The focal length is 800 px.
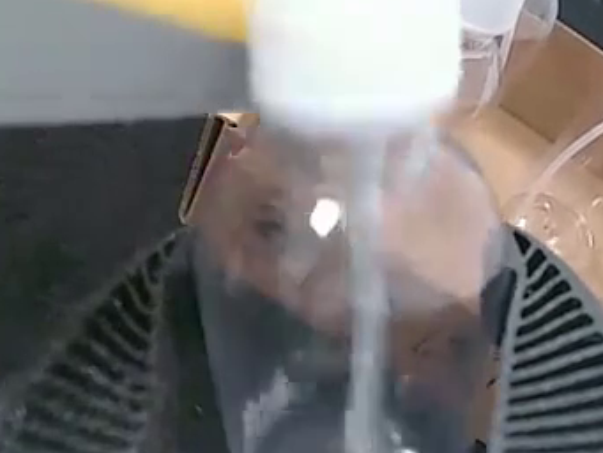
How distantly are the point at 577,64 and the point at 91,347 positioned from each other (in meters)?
0.273

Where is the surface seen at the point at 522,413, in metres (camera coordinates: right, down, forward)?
(0.025, 0.021, 0.094)

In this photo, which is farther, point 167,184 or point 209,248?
point 167,184

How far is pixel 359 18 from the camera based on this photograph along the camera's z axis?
8.0 cm

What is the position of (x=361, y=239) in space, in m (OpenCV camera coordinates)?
(0.007, 0.002, 0.100)

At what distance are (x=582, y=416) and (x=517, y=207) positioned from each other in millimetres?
241

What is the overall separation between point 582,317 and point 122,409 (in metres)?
0.059

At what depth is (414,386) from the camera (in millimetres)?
111

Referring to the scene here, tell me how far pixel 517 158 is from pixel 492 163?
0.015 metres

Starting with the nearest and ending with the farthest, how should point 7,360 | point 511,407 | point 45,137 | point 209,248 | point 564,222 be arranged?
point 511,407 → point 209,248 → point 7,360 → point 45,137 → point 564,222

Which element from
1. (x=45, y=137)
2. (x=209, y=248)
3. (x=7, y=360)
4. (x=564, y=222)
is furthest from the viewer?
(x=564, y=222)

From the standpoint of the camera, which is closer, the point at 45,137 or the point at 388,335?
the point at 388,335

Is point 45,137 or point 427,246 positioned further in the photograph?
point 45,137

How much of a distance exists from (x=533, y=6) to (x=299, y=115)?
0.168m

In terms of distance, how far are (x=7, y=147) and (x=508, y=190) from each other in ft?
0.635

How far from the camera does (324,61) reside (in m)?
0.082

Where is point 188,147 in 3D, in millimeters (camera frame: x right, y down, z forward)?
(-41, -28, 291)

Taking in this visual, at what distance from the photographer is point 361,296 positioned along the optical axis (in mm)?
103

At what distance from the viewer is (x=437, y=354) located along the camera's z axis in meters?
0.111

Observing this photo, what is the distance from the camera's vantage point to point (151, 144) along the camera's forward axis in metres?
0.286

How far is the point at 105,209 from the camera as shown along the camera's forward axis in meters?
0.264

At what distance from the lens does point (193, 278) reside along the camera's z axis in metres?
0.119

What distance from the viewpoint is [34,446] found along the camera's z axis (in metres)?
0.091
